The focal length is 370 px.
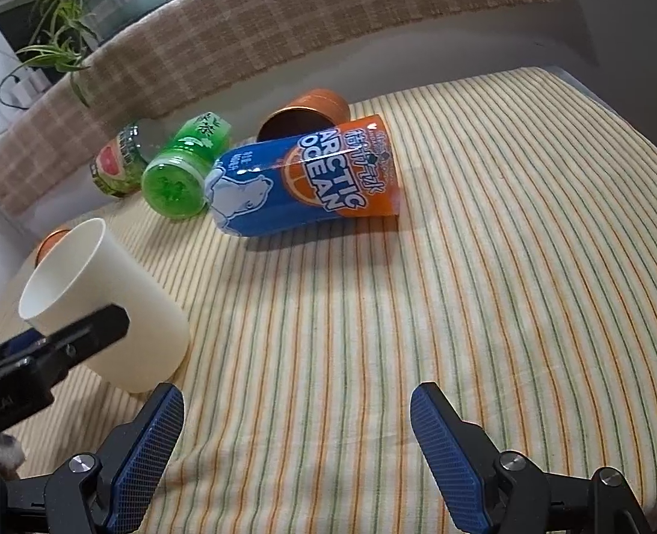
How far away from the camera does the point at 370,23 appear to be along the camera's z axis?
355mm

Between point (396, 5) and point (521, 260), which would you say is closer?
point (521, 260)

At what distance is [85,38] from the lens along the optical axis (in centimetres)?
29.9

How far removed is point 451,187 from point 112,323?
226mm

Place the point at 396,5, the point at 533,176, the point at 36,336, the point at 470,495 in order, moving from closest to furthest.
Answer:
the point at 470,495, the point at 36,336, the point at 533,176, the point at 396,5

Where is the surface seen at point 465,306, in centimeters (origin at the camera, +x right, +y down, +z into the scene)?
(7.1, 1.9, 18.2)

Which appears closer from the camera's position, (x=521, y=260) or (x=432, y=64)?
(x=521, y=260)

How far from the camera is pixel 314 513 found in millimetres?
135

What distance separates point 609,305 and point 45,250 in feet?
1.418

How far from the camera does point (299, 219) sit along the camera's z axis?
237 millimetres

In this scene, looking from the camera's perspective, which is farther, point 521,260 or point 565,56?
point 565,56

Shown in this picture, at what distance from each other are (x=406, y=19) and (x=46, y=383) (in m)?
0.453

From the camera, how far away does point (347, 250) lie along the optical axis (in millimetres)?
237

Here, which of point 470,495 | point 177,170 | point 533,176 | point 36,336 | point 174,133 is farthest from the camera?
point 174,133

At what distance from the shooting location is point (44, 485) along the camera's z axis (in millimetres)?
53

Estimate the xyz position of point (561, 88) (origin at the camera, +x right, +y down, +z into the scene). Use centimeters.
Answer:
(23.7, -18.1, 28.7)

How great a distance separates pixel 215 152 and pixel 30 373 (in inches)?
11.44

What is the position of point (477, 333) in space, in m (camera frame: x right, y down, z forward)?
(0.074, 0.032, 0.170)

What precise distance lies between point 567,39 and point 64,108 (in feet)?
2.249

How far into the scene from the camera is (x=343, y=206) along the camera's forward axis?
0.222 meters

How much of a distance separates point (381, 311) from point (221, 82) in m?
0.354

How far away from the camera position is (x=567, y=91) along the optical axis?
0.922 ft

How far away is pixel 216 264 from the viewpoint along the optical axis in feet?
0.892
